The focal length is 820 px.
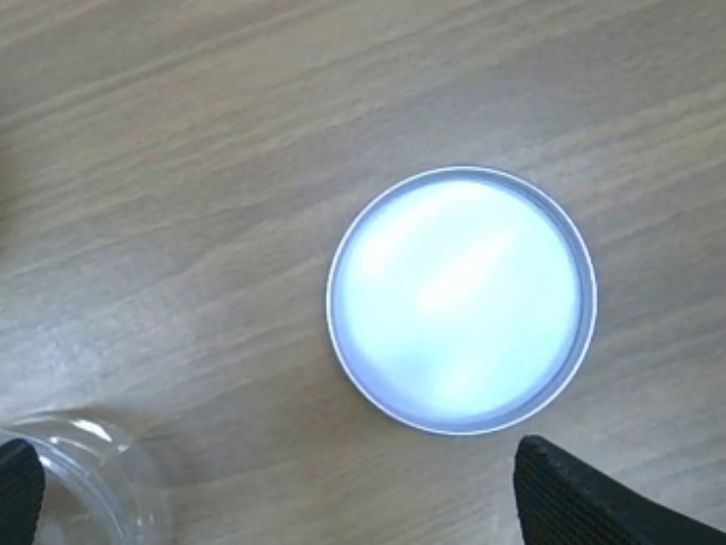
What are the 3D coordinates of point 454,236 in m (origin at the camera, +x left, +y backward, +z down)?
(-0.030, -0.275, -0.012)

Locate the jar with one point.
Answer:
[102, 535]

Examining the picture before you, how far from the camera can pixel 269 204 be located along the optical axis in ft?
0.91

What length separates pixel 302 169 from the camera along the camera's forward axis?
0.28m

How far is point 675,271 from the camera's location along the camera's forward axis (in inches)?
10.92

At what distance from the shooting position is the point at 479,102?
0.921 feet

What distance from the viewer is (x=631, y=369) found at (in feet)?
0.90

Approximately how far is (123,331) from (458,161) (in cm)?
12.7

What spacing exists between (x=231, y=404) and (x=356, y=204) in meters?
0.08

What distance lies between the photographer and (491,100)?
11.05 inches

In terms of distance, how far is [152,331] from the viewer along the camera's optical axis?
0.899 ft

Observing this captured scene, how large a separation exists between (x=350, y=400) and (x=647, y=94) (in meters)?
0.14

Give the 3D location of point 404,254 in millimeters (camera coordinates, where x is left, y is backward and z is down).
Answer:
(-13, -274, -5)

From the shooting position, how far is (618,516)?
0.10m

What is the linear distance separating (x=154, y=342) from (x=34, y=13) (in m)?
0.12
